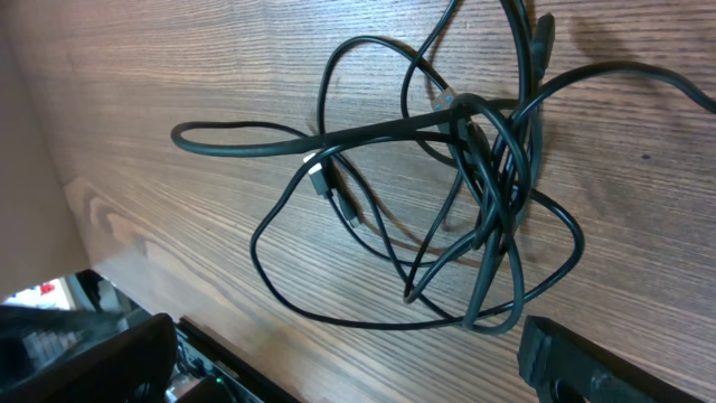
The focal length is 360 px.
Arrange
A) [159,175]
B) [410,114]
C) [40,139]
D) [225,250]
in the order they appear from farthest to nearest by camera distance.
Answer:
[40,139], [159,175], [225,250], [410,114]

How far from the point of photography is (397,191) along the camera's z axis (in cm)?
24.2

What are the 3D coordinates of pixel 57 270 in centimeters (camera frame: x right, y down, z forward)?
(-62.5, 14.6, 75.7)

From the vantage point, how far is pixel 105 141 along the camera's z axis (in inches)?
20.29

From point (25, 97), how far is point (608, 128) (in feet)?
2.90

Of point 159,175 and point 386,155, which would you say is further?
point 159,175

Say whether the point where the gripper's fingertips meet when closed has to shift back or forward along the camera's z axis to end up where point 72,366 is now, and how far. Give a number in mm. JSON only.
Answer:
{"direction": "back", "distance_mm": 30}

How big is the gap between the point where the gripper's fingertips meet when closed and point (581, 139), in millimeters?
145

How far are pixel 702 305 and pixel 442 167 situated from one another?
5.33 inches

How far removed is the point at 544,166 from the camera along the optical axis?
183mm

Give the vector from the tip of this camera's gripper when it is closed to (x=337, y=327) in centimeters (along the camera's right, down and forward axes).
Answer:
(-1.5, 8.1, 23.8)

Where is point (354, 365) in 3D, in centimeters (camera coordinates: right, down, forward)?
(0.0, 15.3, 33.7)

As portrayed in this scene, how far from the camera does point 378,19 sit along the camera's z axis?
0.21 m

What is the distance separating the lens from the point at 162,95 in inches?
14.95

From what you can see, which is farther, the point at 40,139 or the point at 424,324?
the point at 40,139

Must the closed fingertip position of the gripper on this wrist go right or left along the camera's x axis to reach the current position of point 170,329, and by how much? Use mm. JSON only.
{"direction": "left", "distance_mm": 46}

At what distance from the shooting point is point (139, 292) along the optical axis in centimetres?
65.9

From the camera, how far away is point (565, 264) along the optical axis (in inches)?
7.45

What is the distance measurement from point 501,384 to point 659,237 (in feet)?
0.46

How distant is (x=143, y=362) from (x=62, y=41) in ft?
1.97

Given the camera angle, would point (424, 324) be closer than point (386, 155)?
No

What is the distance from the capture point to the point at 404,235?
25.1 centimetres

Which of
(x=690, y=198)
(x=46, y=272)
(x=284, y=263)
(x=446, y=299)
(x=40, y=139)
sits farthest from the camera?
(x=46, y=272)

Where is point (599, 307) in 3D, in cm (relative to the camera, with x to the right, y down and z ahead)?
(12.9, 5.6, 18.9)

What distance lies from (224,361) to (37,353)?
308 millimetres

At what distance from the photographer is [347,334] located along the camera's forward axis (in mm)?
327

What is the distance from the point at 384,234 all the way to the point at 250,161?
0.15 metres
